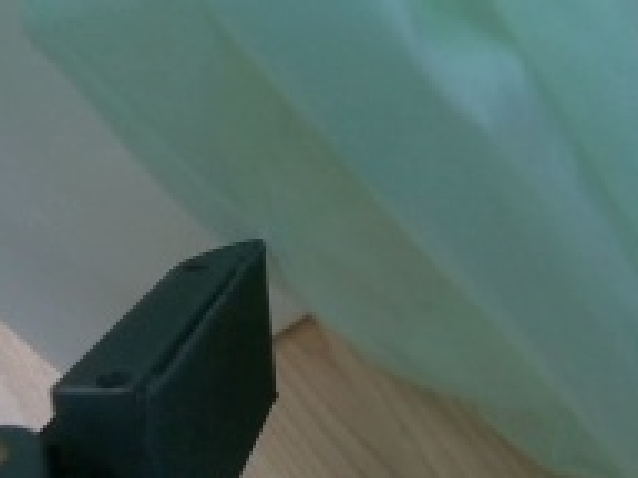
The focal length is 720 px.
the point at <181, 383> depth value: 7cm
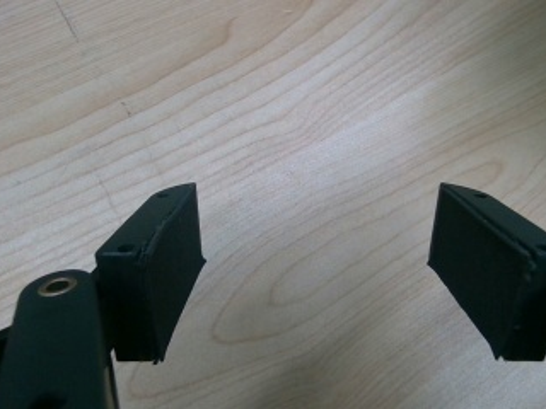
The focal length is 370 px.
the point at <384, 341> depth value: 12cm
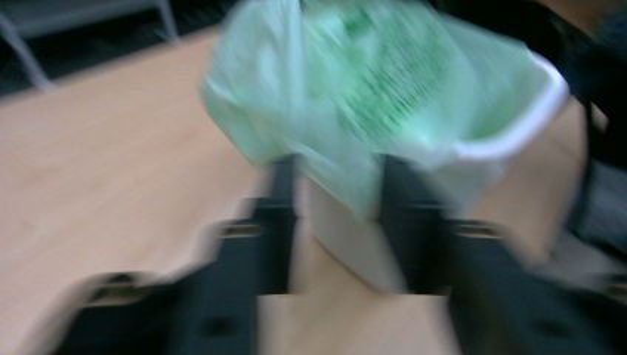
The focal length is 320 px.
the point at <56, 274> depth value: 25cm
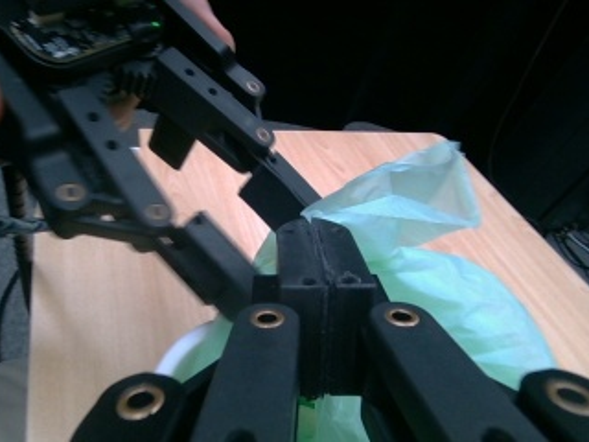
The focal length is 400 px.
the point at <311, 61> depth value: 128cm
